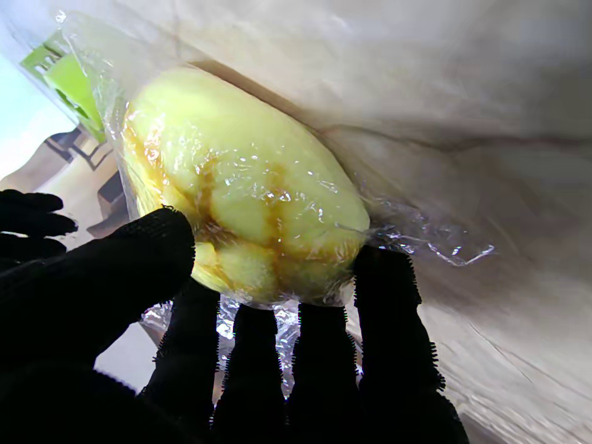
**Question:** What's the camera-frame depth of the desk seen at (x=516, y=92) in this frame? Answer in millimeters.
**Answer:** 57mm

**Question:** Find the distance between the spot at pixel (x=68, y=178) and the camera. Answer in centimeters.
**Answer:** 87.2cm

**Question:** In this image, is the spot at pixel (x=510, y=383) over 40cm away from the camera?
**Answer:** no

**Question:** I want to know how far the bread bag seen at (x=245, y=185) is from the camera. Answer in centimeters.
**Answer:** 9.5cm

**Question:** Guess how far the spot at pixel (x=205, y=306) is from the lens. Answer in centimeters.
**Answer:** 11.4cm

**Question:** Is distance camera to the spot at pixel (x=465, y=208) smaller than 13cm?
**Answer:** yes

